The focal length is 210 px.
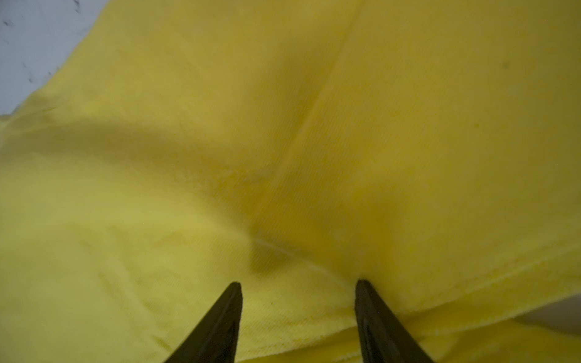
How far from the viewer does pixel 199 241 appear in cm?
11.2

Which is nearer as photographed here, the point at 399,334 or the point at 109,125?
the point at 399,334

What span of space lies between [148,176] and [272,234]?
0.07 m

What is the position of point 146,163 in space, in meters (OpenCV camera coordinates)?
(-0.075, -0.009, 0.110)

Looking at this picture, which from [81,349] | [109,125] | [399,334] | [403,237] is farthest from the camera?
[81,349]

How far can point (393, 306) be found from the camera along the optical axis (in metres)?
0.09

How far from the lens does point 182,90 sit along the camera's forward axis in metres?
0.10

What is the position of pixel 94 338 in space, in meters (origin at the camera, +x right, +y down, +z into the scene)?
(-0.121, 0.090, 0.132)

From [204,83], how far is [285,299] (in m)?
0.11

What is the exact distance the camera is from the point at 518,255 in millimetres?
80

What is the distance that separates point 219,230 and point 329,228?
0.06 m

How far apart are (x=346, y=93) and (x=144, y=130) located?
103 millimetres

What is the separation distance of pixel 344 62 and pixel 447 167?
0.195ft

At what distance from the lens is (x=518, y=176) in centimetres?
7.7

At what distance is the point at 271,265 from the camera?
105 millimetres

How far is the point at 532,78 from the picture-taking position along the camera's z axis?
7.3 centimetres

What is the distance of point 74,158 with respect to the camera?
0.400 feet

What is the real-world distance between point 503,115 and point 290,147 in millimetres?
84

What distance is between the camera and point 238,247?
10.8 cm

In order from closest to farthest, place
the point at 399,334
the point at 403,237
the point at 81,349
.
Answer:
the point at 399,334 → the point at 403,237 → the point at 81,349

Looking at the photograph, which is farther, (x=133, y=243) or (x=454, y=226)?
(x=133, y=243)

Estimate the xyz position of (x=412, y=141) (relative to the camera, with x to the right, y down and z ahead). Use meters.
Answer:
(0.051, -0.016, 0.085)

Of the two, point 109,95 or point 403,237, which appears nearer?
point 403,237
